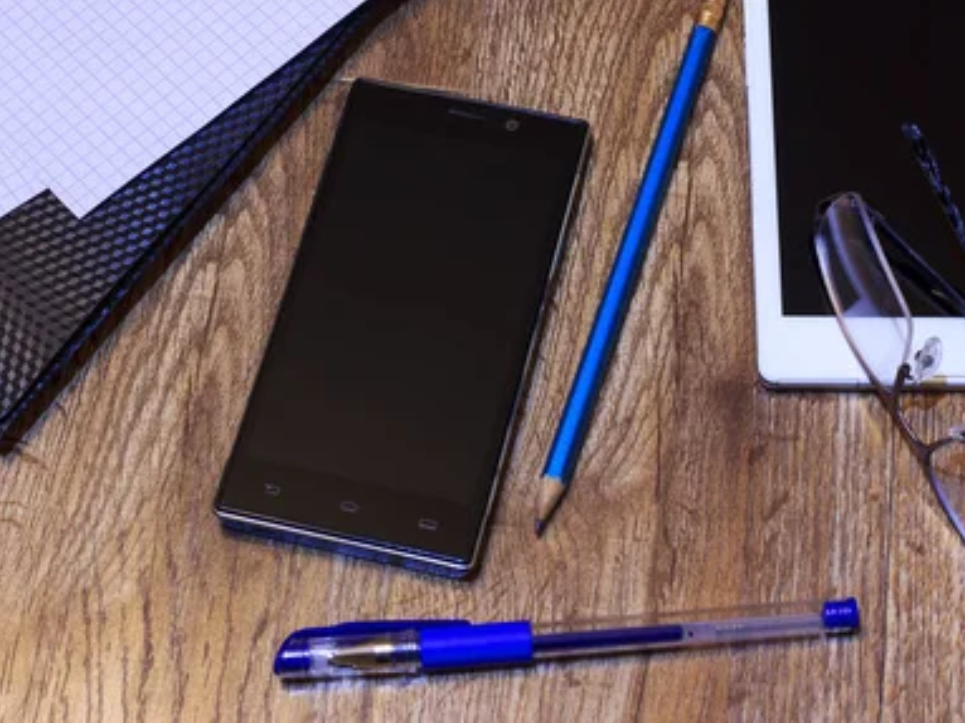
1. I want to know how far the blue pen seen at <542, 638> is from the camera.
(A) 13 in
(B) 24 in
B
2. Depth reading at the black smartphone seen at <409, 328>?
(A) 25 in
(B) 11 in
(C) 53 in
A
3. Where along the depth axis is the white tablet seen at <963, 54>, counting from the camera?
(A) 9 in
(B) 15 in
(C) 26 in
(D) 6 in
C
4. distance from camera to the point at <878, 316>?
(A) 24 in
(B) 45 in
A
5. Compute the depth of the blue pencil seen at <628, 258> in camera coordinates.
(A) 52 in
(B) 107 in
(C) 222 in
(D) 25 in
D
6. How far back from the lens is the point at <784, 293>?
(A) 25 in
(B) 47 in
A
